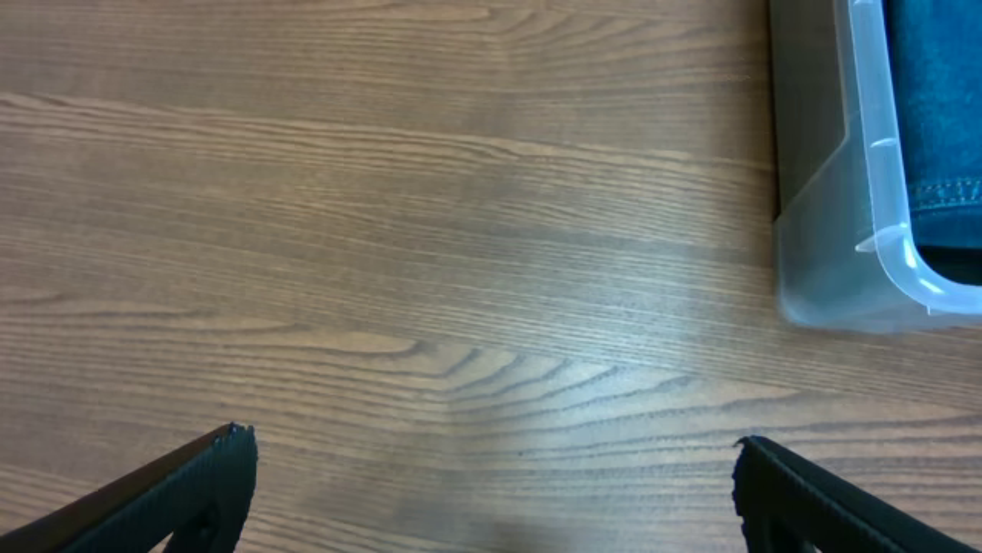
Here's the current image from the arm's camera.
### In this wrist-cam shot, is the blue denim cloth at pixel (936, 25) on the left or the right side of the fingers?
Right.

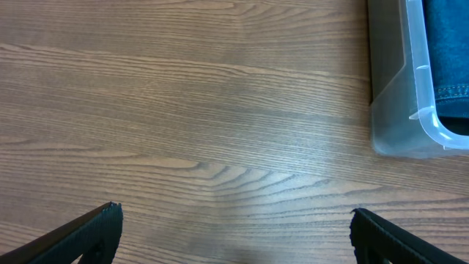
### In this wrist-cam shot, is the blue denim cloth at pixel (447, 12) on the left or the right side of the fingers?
Right.

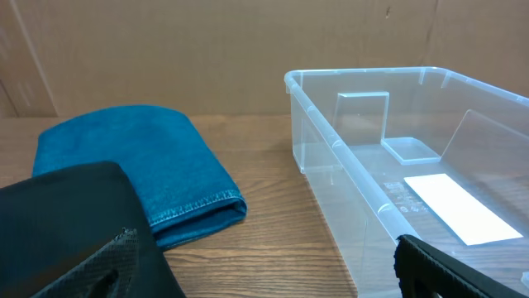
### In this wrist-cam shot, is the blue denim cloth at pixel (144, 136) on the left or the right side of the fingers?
Left.

